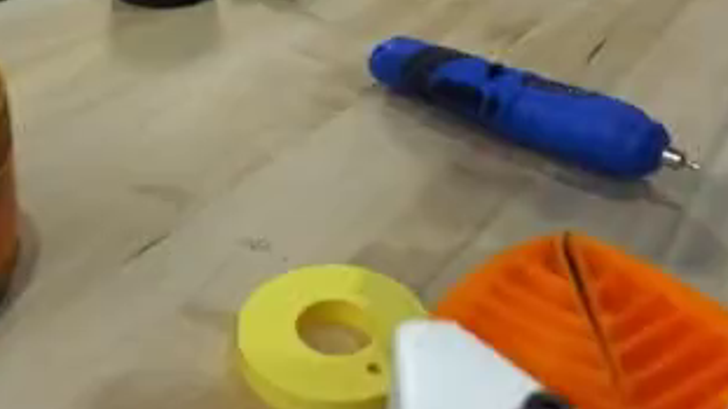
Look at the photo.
Operator: what is distance of the screwdriver to the camera
(Unit: m) Leave out the unit.
Robot: 0.532
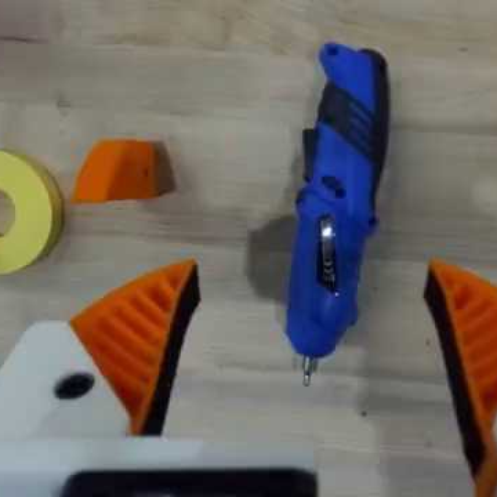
Operator: what is distance of the blue screwdriver to the camera
(Unit: m) Leave out the unit.
Robot: 0.321
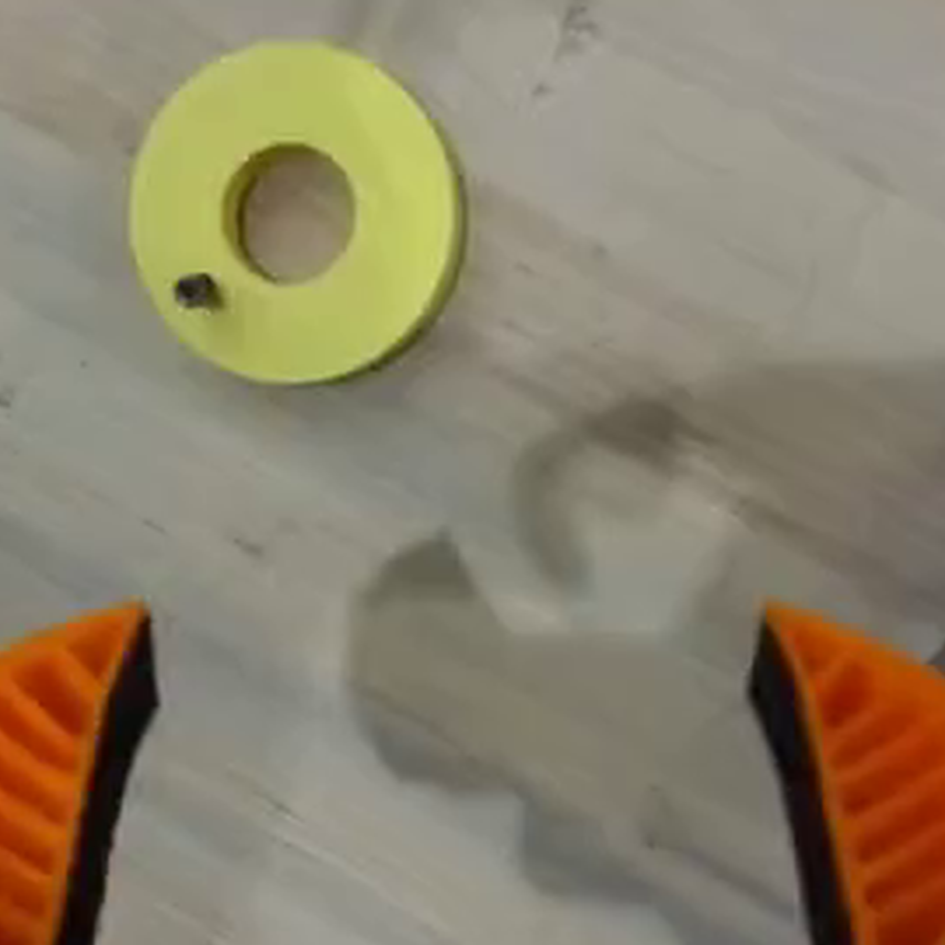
Operator: what is distance of the tiny dark screw to the camera
(Unit: m) Leave out the unit.
Robot: 0.341
